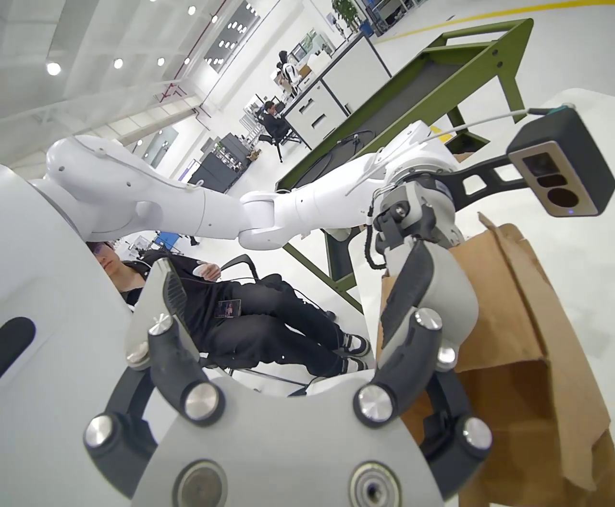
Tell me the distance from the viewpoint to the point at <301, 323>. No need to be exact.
0.94 metres.
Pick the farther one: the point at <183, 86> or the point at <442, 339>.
The point at <183, 86>.
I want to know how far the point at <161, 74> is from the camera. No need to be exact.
5.17 metres.
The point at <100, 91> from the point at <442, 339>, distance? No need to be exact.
6.49 metres.
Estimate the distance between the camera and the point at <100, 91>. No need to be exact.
4.29 metres.
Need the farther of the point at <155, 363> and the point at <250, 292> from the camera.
The point at <250, 292>.
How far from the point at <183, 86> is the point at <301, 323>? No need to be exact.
6.82 metres.
